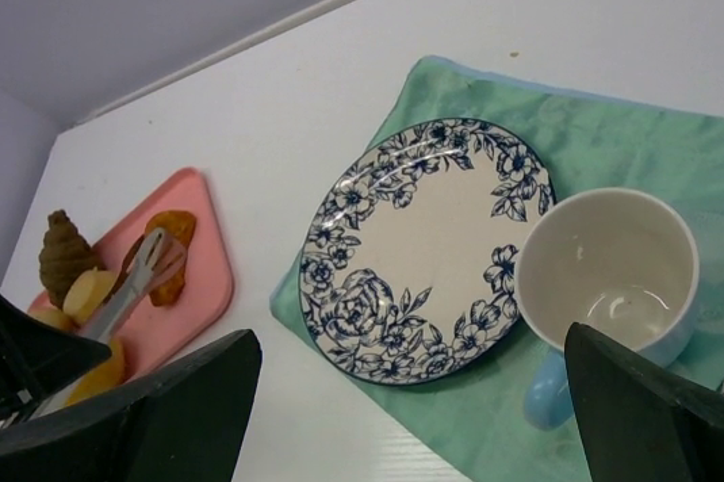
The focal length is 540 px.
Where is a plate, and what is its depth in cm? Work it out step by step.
Pixel: (417, 234)
Edges: (380, 382), (460, 119)
Apparent span = sqrt((460 - 380)^2 + (382 - 119)^2) = 275 px
Actual span: about 21.2 cm
Depth = focal length * actual span / apparent span = 540 * 21.2 / 275 = 41.6 cm
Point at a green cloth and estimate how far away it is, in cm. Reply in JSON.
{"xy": [720, 169], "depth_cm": 33.1}
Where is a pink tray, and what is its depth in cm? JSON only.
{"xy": [154, 333], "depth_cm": 53.7}
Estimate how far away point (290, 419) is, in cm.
42.1
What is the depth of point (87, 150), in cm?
77.9
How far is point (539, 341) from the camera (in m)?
0.34
